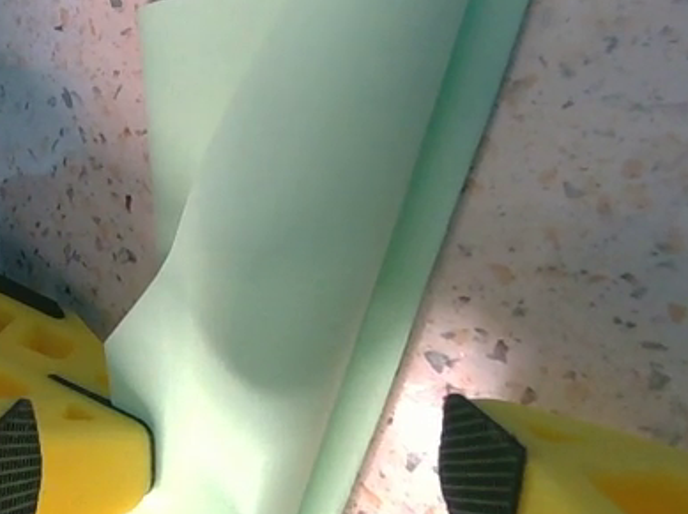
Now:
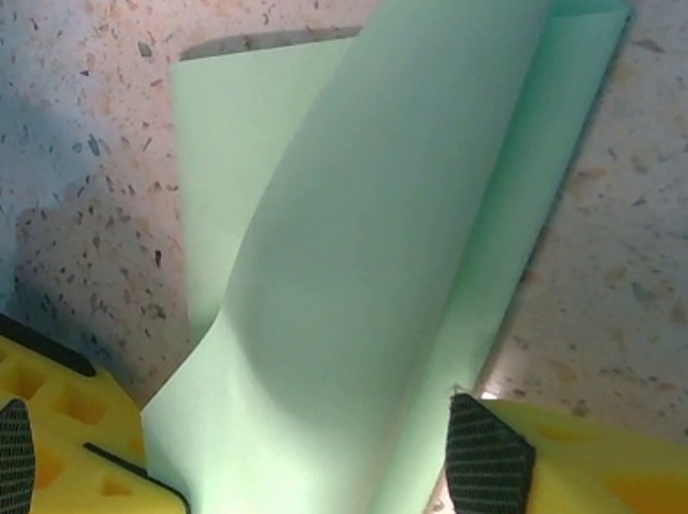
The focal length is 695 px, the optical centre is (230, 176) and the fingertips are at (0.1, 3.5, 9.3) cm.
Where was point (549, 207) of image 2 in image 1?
[487, 117]
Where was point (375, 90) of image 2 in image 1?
[323, 7]
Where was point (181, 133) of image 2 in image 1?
[148, 75]
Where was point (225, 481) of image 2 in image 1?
[187, 410]
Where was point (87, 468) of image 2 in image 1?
[51, 395]
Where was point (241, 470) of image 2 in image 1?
[203, 402]
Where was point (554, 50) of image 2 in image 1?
out of view
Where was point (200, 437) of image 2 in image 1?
[162, 367]
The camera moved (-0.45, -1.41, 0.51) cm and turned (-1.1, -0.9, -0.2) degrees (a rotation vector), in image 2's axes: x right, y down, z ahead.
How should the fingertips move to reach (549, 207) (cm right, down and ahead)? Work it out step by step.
Match in image 1: (487, 117)
Lens distortion: small
With the camera's turn undone = (487, 117) rotated by (1.1, 0.9, 0.2) degrees = (500, 104)
Shift in y = 104 − 207 = -103 px
Pixels from centre = 104 − 176 = -72 px
Depth = (focal length × move down − pixels from centre × move ahead) / shift = (695 × (-1.41) − (-72) × 0.51) / (-103) = (-979.95 − (-36.72)) / (-103) = -943.23 / (-103) = 9.2 cm
Right of the camera = (x − centre x) × depth / focal length = (549 − 230) × 9.2 / 695 = 4.2 cm
Down from the camera = (y − centre y) × depth / focal length = (207 − 176) × 9.2 / 695 = 0.4 cm
Offset = (right, down, depth) − fingertips = (4.2, 0.4, 9.2) − (0.1, 3.5, 9.3) = (4.1, -3.1, -0.1) cm
Between the fingers? no
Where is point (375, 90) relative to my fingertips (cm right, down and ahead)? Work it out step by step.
Match in image 1: (323, 7)
Lens distortion: small
With the camera's turn undone = (323, 7) rotated by (1.1, 0.9, 0.2) degrees = (335, -7)
Shift in y = -7 − 90 = -97 px
Pixels from centre = -7 − 176 = -183 px
Depth = (focal length × move down − pixels from centre × move ahead) / shift = (695 × (-1.41) − (-183) × 0.51) / (-97) = (-979.95 − (-93.33)) / (-97) = -886.62 / (-97) = 9.1 cm
Right of the camera = (x − centre x) × depth / focal length = (375 − 230) × 9.1 / 695 = 1.9 cm
Down from the camera = (y − centre y) × depth / focal length = (90 − 176) × 9.1 / 695 = -1.1 cm
Offset = (right, down, depth) − fingertips = (1.9, -1.1, 9.1) − (0.1, 3.5, 9.3) = (1.8, -4.6, -0.2) cm
Between the fingers? no
